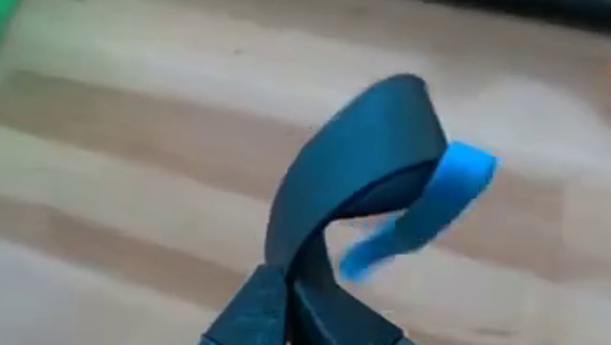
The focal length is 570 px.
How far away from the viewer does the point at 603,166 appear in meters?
0.21

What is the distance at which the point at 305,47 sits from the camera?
0.23 m

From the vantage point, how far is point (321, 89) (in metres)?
0.23

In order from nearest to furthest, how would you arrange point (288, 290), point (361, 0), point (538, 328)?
point (288, 290) → point (538, 328) → point (361, 0)

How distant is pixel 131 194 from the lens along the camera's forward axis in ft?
0.70

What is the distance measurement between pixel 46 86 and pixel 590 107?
213 millimetres

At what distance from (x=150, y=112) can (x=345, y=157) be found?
146mm

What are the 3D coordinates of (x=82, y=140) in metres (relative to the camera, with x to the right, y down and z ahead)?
(-0.091, -0.013, 0.221)

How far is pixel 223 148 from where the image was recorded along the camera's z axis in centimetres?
21.8

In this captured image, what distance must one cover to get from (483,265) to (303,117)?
8.4 cm

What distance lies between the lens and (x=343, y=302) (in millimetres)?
86

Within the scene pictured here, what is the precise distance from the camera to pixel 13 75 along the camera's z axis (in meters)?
0.23

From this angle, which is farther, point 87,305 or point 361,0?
point 361,0

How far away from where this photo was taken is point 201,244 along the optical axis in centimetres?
20.6

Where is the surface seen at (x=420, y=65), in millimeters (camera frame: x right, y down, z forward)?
(43, -41, 226)

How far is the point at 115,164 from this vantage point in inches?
8.55

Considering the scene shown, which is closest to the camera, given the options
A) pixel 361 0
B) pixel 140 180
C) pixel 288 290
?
pixel 288 290

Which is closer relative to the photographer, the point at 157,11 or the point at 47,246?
the point at 47,246

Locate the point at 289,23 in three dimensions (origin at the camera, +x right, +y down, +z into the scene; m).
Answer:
(-0.007, -0.061, 0.235)

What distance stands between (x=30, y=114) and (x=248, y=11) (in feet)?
0.33

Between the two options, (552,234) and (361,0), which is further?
(361,0)

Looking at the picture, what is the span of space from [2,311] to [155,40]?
0.12 metres
